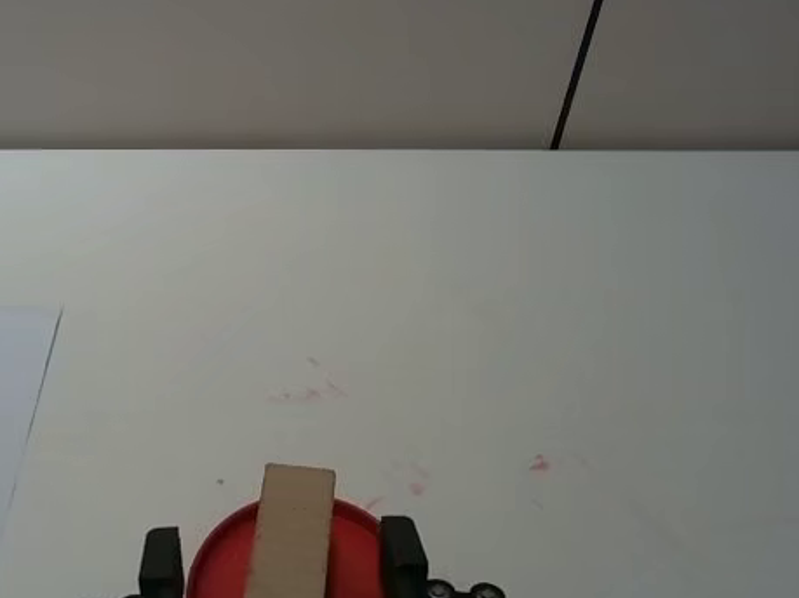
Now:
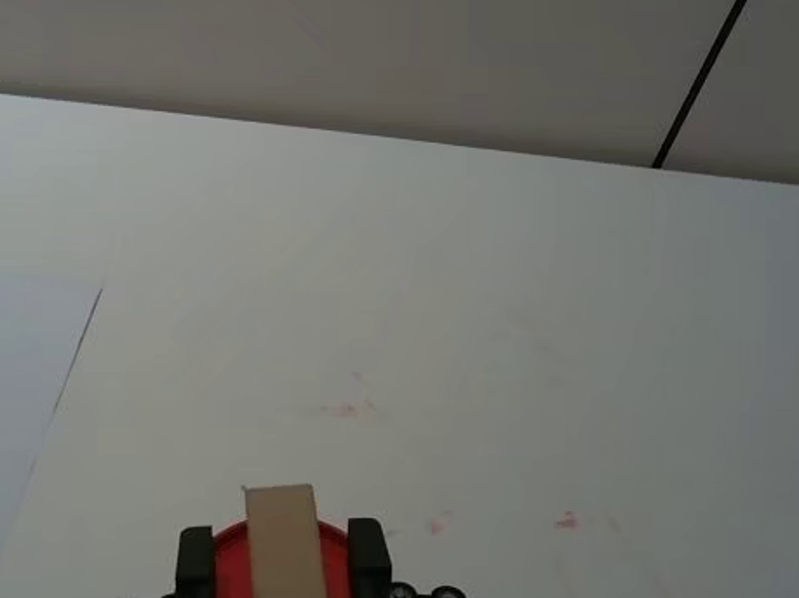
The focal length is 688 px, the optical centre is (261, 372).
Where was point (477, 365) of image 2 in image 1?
[429, 339]
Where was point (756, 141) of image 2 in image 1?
[636, 121]
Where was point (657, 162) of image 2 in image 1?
[554, 144]
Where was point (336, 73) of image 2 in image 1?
[255, 95]
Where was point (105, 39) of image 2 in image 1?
[27, 83]
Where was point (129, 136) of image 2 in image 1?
[62, 173]
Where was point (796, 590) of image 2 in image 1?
[749, 493]
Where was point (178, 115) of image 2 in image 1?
[107, 150]
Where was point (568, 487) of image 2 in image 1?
[533, 434]
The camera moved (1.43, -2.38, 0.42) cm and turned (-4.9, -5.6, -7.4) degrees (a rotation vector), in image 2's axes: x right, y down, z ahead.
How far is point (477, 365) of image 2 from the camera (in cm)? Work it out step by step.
Same point in image 1: (429, 339)
Lens distortion: small
With the camera's turn undone = (429, 339) rotated by (4.9, 5.6, 7.4) degrees = (510, 305)
Disparity in y = 305 - 365 = -60 px
Pixels from centre = 305 - 372 = -67 px
Depth = (focal length * move down - pixels from centre * move ahead) / disparity = (688 * (-2.38) - (-67) * 0.42) / (-60) = (-1637.44 - (-28.14)) / (-60) = -1609.3 / (-60) = 26.8 cm
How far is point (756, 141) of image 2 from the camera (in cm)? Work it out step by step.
Same point in image 1: (636, 121)
Lens distortion: small
With the camera's turn undone = (636, 121) rotated by (4.9, 5.6, 7.4) degrees = (781, 94)
Disparity in y = 94 - 141 = -47 px
Pixels from centre = 94 - 372 = -278 px
Depth = (focal length * move down - pixels from centre * move ahead) / disparity = (688 * (-2.38) - (-278) * 0.42) / (-47) = (-1637.44 - (-116.76)) / (-47) = -1520.68 / (-47) = 32.4 cm
